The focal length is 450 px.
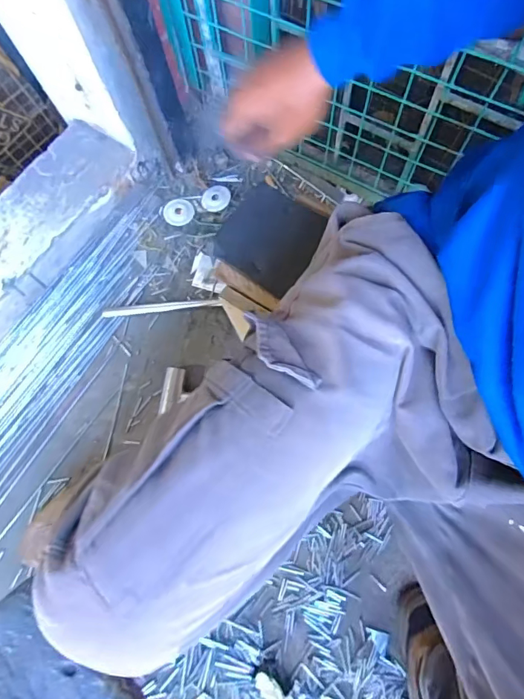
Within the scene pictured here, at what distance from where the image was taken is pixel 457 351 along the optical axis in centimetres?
33.9

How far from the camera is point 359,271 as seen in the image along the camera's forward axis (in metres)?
0.340

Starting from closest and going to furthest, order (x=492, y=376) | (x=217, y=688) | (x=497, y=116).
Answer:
1. (x=492, y=376)
2. (x=497, y=116)
3. (x=217, y=688)

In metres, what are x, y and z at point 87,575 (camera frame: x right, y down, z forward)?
(-0.102, 0.130, 0.302)

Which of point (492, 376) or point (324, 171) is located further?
point (324, 171)

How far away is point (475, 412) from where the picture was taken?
327 mm

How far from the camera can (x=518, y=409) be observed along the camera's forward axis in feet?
0.945

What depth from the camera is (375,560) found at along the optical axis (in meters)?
0.765

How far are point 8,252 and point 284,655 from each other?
780 mm

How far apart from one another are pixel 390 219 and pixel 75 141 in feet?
2.465

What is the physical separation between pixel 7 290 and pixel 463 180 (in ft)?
2.468

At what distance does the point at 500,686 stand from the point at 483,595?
0.054 meters

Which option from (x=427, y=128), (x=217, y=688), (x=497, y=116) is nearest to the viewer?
(x=497, y=116)

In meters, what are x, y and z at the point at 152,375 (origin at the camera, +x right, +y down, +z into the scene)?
(-0.192, 0.037, 0.840)

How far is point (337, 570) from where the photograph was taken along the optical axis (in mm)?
765

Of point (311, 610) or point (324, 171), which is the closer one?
point (311, 610)

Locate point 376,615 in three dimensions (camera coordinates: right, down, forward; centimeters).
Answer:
(18.2, 40.0, 75.2)

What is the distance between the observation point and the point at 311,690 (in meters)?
0.734

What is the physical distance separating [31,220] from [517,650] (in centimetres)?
88.2

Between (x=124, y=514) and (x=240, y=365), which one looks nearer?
(x=124, y=514)

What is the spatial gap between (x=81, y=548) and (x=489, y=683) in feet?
1.010

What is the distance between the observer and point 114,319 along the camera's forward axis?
0.853 metres

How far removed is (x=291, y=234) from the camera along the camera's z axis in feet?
1.903
